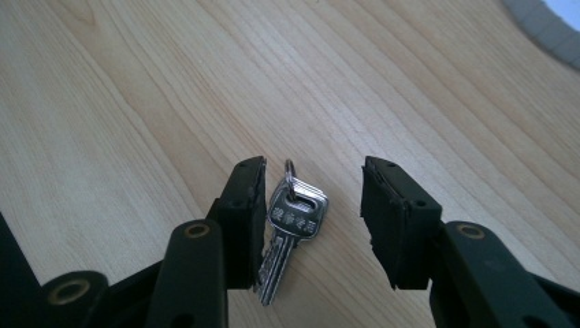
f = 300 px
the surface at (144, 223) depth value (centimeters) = 15
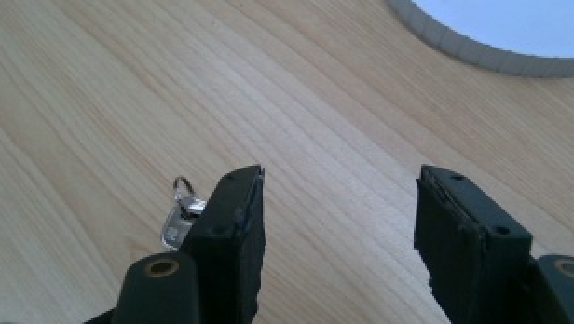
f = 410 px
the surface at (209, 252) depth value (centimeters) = 7
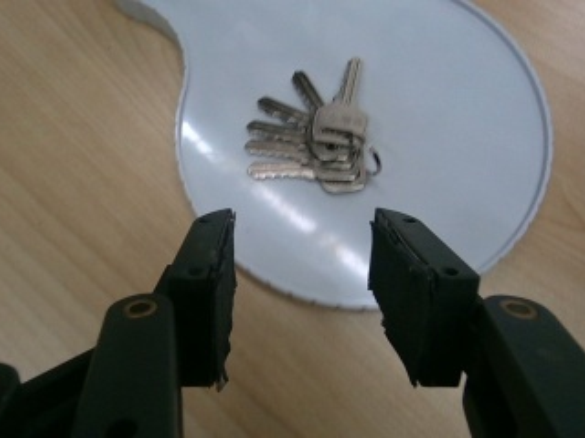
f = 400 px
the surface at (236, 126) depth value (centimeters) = 18
